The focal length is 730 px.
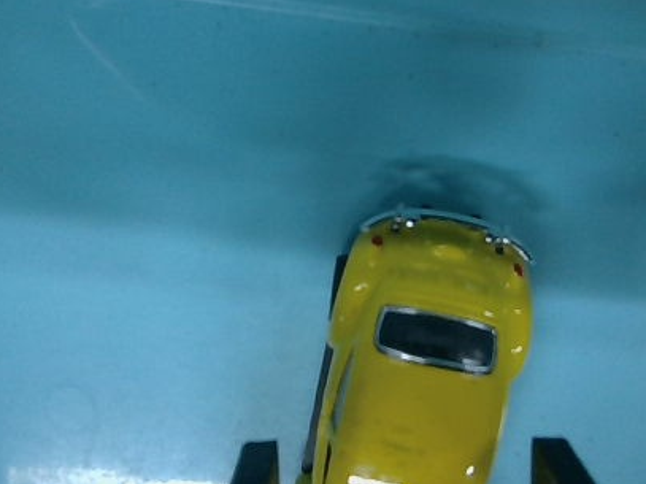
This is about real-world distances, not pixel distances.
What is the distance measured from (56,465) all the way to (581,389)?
14.7cm

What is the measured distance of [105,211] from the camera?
0.191m

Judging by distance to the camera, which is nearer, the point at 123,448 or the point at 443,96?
the point at 443,96

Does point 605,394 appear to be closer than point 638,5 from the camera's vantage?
No

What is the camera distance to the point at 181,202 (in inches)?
7.41

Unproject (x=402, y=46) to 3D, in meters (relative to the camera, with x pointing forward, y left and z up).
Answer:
(0.171, -0.019, 0.046)

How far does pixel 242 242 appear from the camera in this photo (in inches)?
7.48

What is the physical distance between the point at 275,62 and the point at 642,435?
137 millimetres

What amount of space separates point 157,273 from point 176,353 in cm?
2.3

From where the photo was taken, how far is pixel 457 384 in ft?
0.508

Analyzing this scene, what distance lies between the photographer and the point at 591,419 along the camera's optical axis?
19.5 cm

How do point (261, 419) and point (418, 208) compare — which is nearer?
point (418, 208)

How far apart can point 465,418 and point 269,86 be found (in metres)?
0.089

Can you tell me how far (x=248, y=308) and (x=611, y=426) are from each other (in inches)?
4.00

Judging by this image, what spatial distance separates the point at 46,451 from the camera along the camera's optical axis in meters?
0.213

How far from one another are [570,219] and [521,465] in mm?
66

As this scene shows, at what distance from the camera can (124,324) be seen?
7.87 inches

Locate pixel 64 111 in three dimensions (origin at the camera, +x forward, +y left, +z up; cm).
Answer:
(18.3, 6.4, 3.2)

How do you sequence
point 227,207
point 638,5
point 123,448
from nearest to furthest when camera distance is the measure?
point 638,5, point 227,207, point 123,448

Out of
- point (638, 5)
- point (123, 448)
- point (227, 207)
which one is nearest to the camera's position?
point (638, 5)

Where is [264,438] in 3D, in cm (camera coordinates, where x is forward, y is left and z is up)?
(20.6, 1.6, -5.4)

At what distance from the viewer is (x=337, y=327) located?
164 millimetres

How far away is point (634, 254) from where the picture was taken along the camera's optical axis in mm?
181
